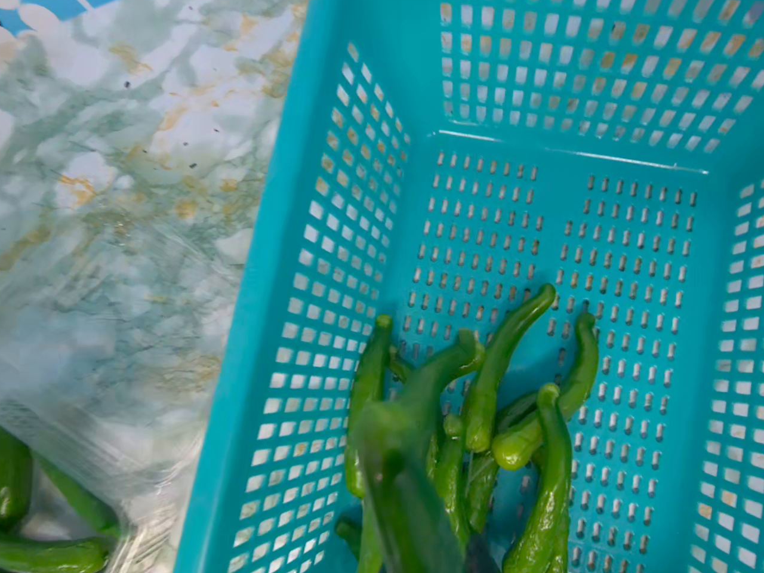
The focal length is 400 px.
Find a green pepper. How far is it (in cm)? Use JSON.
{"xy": [479, 410], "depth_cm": 21.2}
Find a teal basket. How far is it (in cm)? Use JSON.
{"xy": [698, 151], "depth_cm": 23.9}
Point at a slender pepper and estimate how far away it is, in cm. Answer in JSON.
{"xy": [527, 559], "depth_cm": 19.9}
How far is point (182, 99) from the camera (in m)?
0.29
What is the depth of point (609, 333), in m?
0.25
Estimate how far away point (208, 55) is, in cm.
29.4
